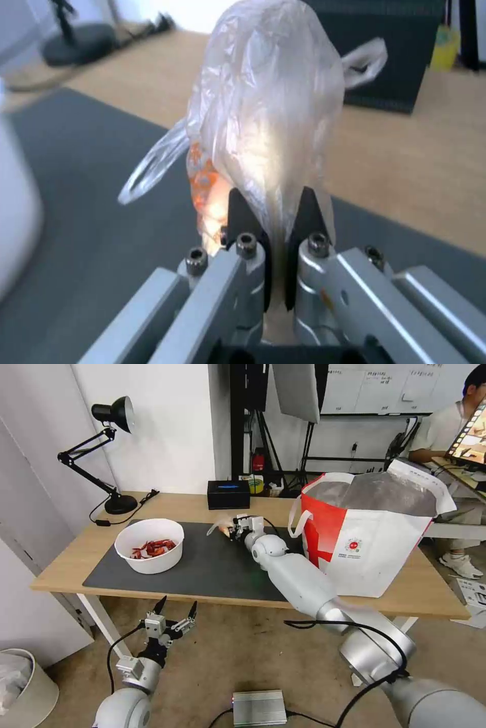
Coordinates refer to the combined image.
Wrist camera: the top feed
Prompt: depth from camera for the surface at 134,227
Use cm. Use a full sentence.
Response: The depth of the surface at 134,227 is 24.2 cm.

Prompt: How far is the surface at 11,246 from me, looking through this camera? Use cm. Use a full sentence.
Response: Along the camera's viewing axis, the surface at 11,246 is 21.5 cm out.

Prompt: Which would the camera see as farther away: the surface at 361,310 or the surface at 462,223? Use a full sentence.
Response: Of the two, the surface at 361,310 and the surface at 462,223, the farther is the surface at 462,223.

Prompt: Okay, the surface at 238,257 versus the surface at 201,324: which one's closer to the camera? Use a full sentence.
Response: The nearer to the camera, of the surface at 238,257 and the surface at 201,324, is the surface at 201,324.

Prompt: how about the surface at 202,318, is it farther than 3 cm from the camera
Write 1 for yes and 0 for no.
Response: 1

